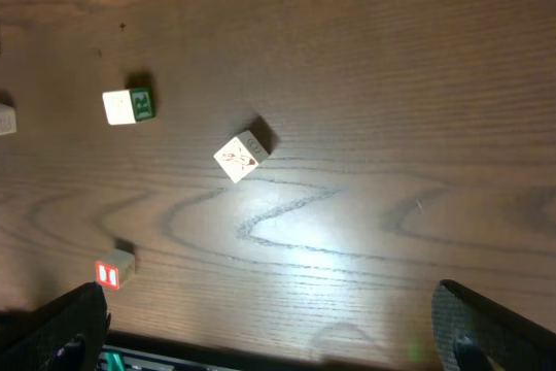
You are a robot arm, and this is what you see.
(1) Of two statements, 'the red-faced cube seen at 114,267 is left of the centre' and 'the red-faced cube seen at 114,267 is right of the centre', which is true, the first or the second?
Solution: The first.
(2) Suppose a robot must pull the green-marked cube seen at 128,103, not push it, so it ends up further off-centre in the image. Which side of the green-marked cube seen at 128,103 should the gripper hold, left or right?
Solution: Left.
